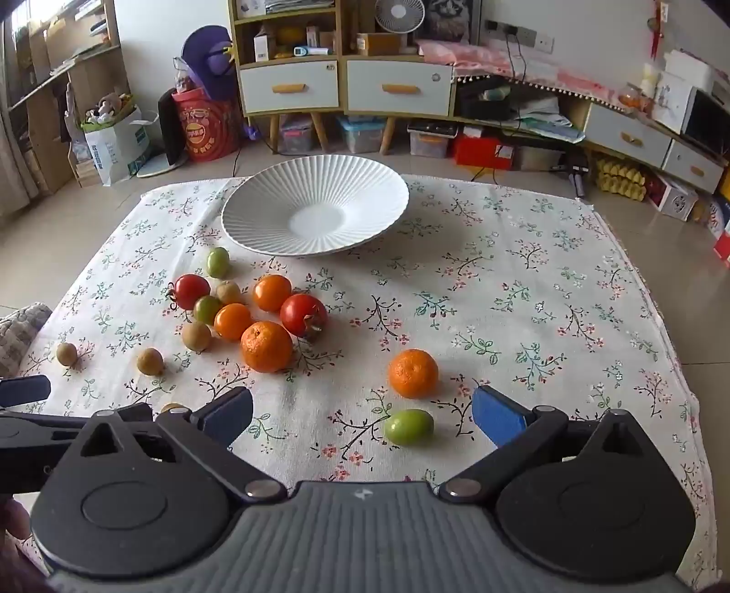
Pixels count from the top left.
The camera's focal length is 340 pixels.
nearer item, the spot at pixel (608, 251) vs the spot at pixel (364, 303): the spot at pixel (364, 303)
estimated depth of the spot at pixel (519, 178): 1127 mm
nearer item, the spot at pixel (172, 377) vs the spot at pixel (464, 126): the spot at pixel (172, 377)
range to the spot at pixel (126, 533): 35 mm
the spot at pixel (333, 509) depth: 51 mm
